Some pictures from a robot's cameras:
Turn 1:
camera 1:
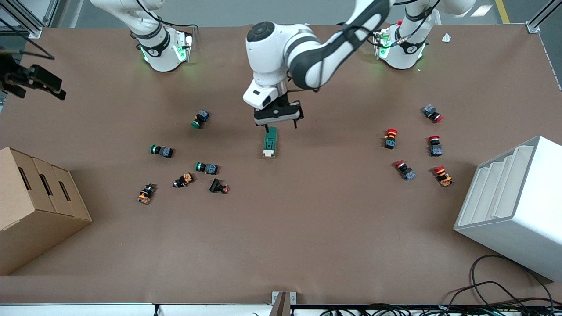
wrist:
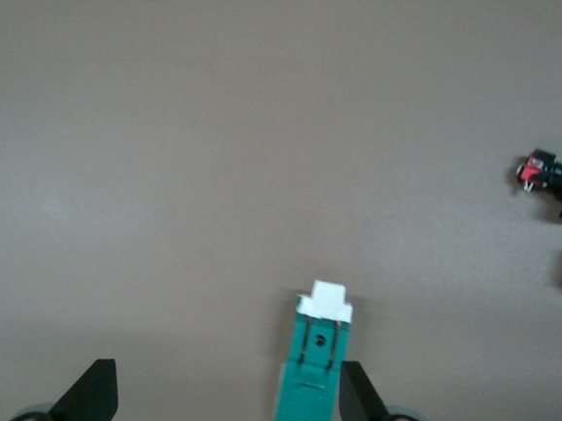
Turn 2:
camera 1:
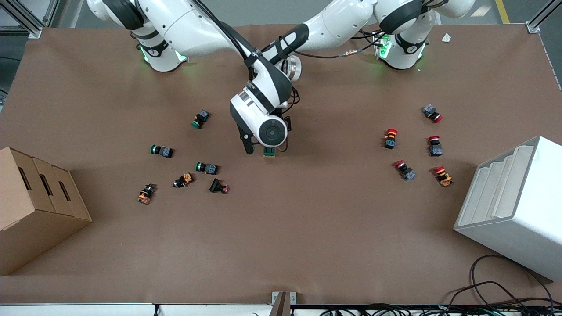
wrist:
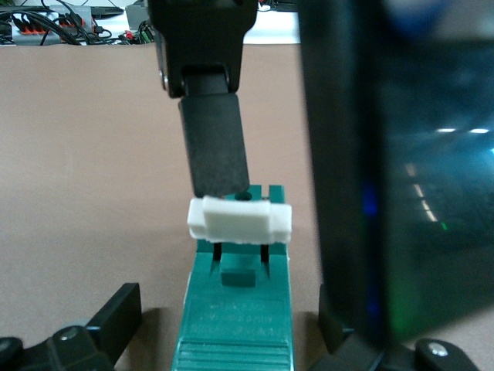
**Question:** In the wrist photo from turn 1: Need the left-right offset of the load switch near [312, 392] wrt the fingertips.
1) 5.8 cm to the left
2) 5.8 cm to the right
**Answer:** 2

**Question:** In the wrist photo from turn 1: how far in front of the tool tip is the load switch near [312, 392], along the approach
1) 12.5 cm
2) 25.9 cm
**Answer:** 1

